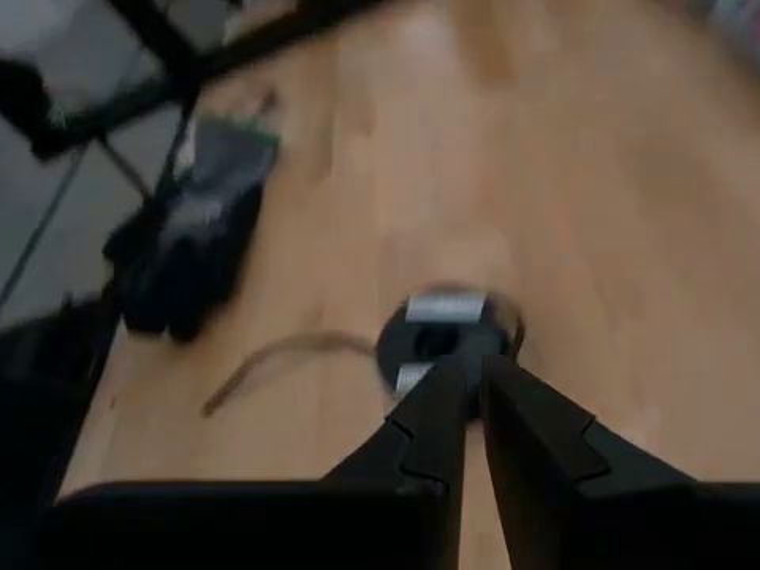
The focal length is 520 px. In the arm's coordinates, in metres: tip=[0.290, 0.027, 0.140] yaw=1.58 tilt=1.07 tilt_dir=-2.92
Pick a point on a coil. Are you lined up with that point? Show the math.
Coil: pixel (447, 328)
Going straight down, the gripper lands at: (574, 531)
Gap right in the picture: about -0.042 m
Gap up in the picture: about 0.092 m
Picture right, in the arm's axes = (cos(yaw), sin(yaw)) = (cos(1.58), sin(1.58)) = (-0.009, 1.000)
Picture up, in the arm's axes = (-sin(yaw), cos(yaw)) = (-1.000, -0.009)
Move = gap right * picture right + gap up * picture up = -0.042 * (-0.009, 1.000) + 0.092 * (-1.000, -0.009) = (-0.092, -0.043) m
New position = tip + move = (0.290, 0.027) + (-0.092, -0.043) = (0.198, -0.016) m
Length of the move = sqrt((-0.092)^2 + (-0.043)^2) = 0.102 m
Lined up (within 0.02 m)? 0.102 >= 0.02, so no
